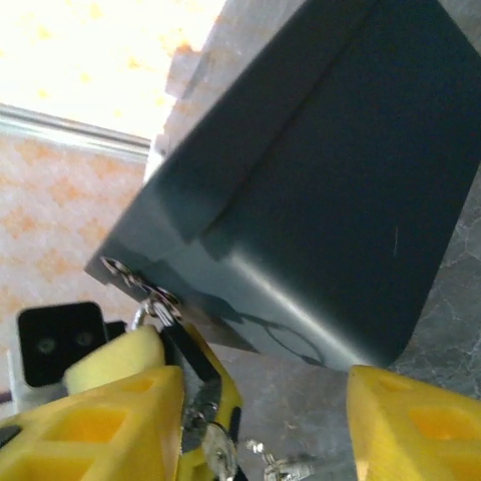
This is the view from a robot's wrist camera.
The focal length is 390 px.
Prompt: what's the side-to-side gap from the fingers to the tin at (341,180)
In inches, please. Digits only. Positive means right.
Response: 0.7

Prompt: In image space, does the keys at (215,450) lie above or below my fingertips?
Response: Below.

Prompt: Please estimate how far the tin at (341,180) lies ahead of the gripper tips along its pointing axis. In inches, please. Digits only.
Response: 1.0

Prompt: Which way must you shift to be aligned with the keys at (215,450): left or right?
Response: left

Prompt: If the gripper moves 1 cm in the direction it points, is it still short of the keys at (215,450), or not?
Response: Yep.

